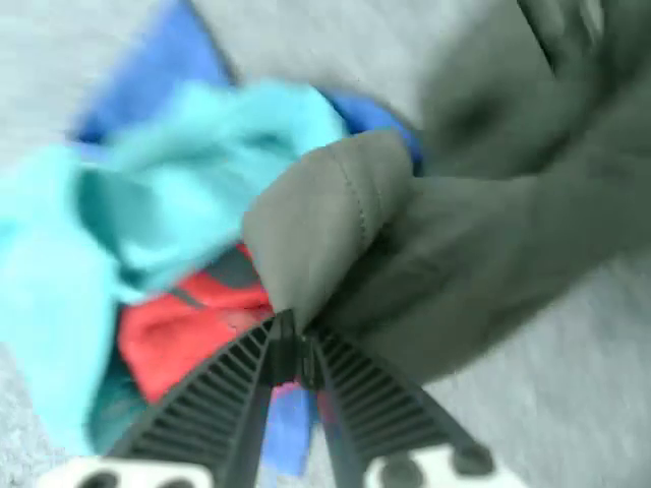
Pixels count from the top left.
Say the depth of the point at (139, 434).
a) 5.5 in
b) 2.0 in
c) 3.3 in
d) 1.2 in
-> c
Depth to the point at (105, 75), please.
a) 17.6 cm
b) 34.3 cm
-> b
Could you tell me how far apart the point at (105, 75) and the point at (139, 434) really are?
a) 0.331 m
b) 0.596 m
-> a
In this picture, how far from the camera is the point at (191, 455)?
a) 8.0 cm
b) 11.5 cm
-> a
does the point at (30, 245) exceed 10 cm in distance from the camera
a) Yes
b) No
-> a
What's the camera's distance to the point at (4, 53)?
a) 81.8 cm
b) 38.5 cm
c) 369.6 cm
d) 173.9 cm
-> b
